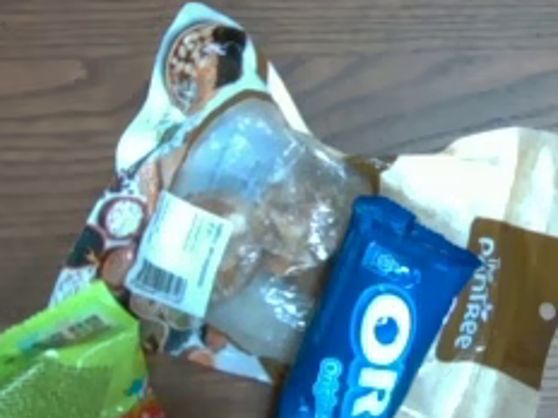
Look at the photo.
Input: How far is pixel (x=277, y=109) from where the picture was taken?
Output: 35.3 centimetres
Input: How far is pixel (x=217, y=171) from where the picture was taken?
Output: 34.7 centimetres
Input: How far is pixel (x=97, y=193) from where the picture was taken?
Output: 39.8 centimetres
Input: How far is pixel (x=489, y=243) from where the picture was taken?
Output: 33.2 centimetres
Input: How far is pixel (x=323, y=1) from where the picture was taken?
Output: 40.4 centimetres
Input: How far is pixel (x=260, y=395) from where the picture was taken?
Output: 37.9 centimetres
